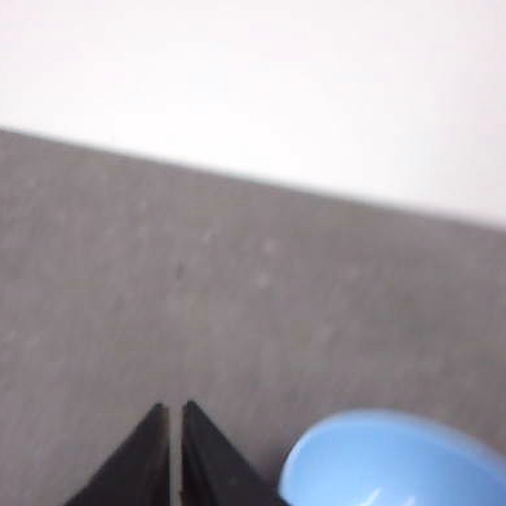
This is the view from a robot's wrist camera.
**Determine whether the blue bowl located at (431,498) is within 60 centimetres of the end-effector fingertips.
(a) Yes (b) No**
(a) Yes

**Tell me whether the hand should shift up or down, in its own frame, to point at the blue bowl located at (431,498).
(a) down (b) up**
(a) down

